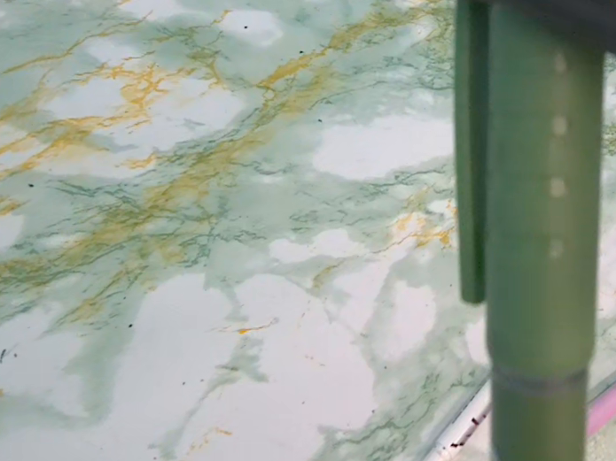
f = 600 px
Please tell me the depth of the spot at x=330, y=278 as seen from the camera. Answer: Roughly 11.8 in.
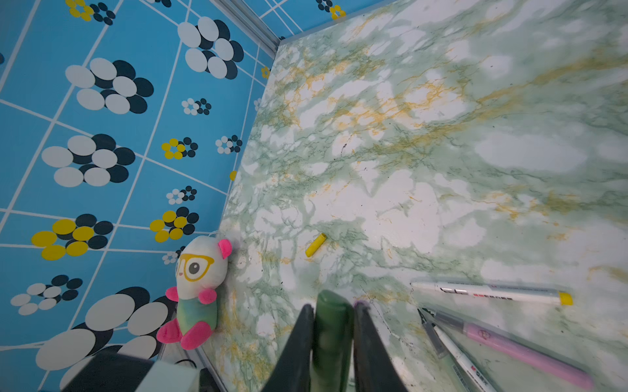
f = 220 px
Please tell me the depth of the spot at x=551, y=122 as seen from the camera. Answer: Roughly 8.5 in.
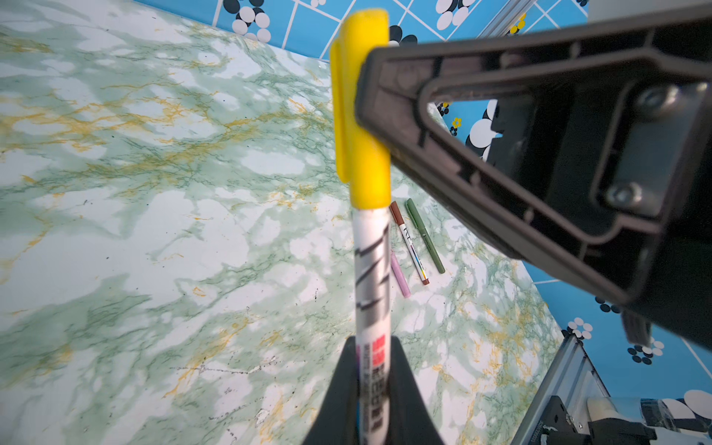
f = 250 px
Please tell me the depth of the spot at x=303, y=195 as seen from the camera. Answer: Roughly 13.7 in.
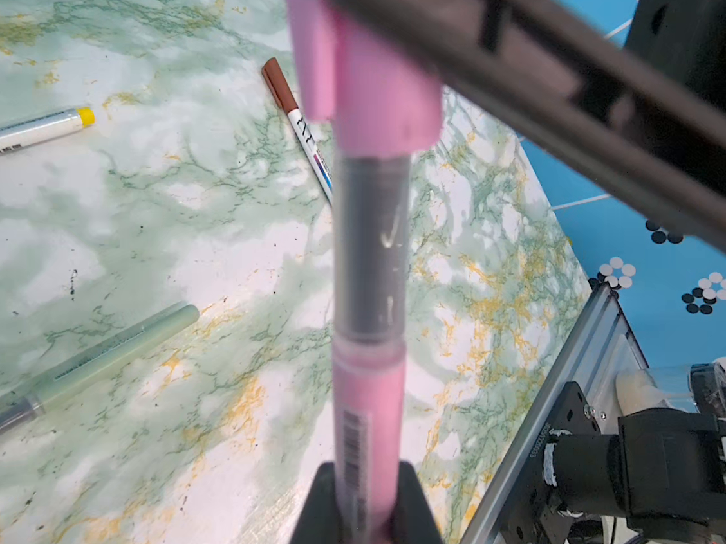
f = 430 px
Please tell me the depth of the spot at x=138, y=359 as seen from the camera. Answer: Roughly 9.0 in.
